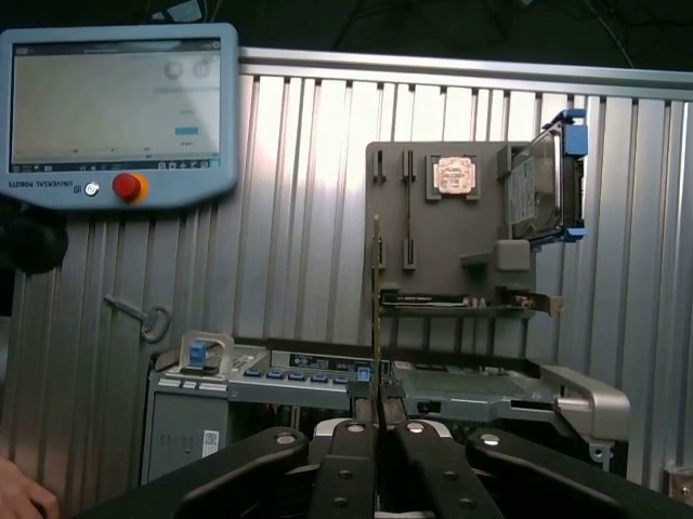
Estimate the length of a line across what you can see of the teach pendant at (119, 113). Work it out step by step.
Real size ≈ 22.8 cm
Opposite edges: (119, 26), (119, 209)
Size in the image = 209 − 26 = 183 px
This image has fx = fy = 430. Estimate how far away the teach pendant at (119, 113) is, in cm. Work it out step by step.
Distance = focal length × real size ÷ size in the image = 430 × 22.8 ÷ 183 = 53.6 cm
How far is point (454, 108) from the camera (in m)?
0.54
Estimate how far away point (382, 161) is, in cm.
51.7
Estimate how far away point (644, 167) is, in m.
0.53
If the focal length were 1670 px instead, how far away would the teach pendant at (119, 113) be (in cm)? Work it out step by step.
Distance = focal length × real size ÷ size in the image = 1670 × 22.8 ÷ 183 = 208.1 cm
